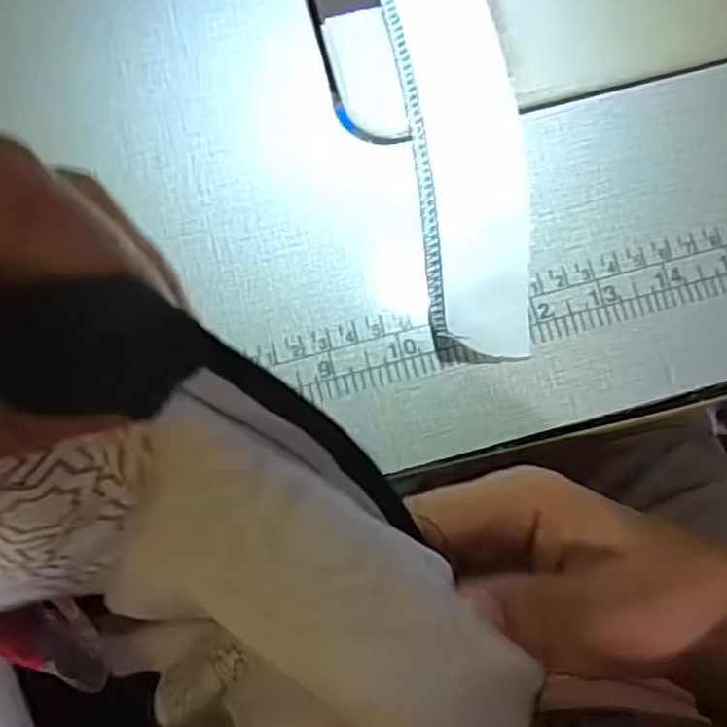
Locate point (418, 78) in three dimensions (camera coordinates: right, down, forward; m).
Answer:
(0.023, -0.110, 0.274)

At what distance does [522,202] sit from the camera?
259mm

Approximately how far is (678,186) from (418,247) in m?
0.103

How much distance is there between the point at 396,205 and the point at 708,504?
0.926ft

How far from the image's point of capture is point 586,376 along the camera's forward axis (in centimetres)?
24.3

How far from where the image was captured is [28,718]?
52.8 centimetres

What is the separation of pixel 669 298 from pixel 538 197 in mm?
62

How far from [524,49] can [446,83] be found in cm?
3.4

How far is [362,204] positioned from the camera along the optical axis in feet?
0.875

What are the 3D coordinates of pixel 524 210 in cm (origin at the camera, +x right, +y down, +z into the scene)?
(6.1, -5.7, 25.9)

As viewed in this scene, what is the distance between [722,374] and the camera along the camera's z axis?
9.40 inches

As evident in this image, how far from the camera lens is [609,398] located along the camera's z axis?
24.1 cm

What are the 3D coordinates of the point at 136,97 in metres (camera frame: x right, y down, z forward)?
(-0.085, -0.101, 0.283)

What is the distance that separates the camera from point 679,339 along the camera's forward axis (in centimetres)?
24.3

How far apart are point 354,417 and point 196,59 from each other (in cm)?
15.4

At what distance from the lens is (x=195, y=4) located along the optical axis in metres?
0.289

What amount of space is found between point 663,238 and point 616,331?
0.041m

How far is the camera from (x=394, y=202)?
0.265 meters
